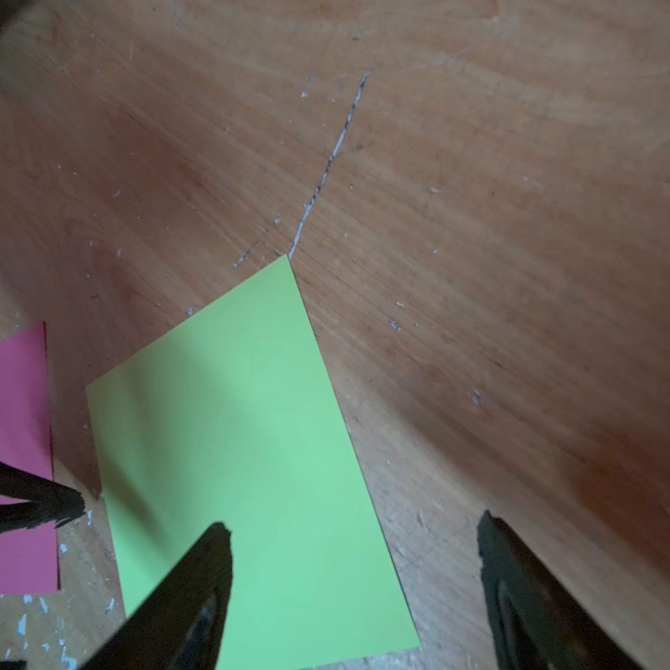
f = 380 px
The approach depth from the fingertips to the paper near [220, 434] is about 2.9in.
Compared with the fingertips, the paper near [220, 434] sits off to the side by 2.6in left.
